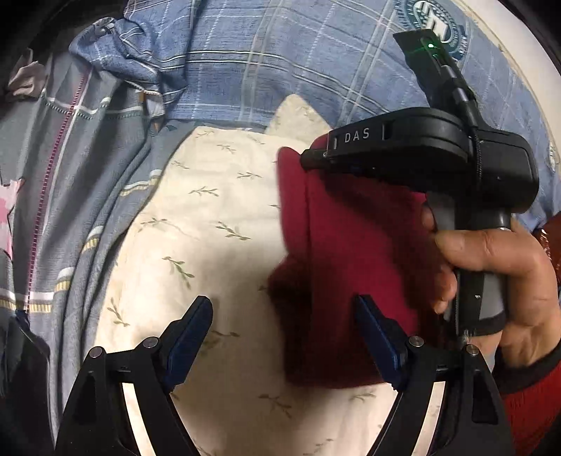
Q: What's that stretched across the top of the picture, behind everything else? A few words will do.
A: Blue plaid fabric
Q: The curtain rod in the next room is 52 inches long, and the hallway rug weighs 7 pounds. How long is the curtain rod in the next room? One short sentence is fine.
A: The curtain rod is 52 inches long.
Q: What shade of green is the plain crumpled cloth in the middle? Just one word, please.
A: Maroon
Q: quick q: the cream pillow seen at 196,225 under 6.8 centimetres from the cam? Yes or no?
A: no
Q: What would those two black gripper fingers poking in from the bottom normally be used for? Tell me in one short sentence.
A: They are used for grasping and holding objects.
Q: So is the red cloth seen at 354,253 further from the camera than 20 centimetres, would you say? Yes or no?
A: no
